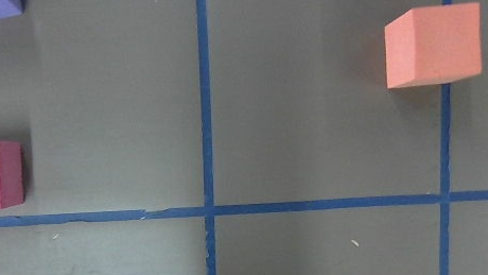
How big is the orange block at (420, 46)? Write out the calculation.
Actual size ≈ 8.0 cm
Edges: (386, 49), (479, 41)
Apparent size = √((479 - 386)² + (49 - 41)²) = 93 px
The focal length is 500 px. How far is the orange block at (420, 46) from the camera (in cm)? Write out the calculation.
Distance = focal length × actual size / apparent size = 500 × 8.0 / 93 = 43.0 cm
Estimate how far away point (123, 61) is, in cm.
48.2
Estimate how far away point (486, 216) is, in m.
0.508
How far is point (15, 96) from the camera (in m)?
0.482
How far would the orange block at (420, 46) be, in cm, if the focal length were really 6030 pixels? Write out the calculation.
Distance = focal length × actual size / apparent size = 6030 × 8.0 / 93 = 518.7 cm
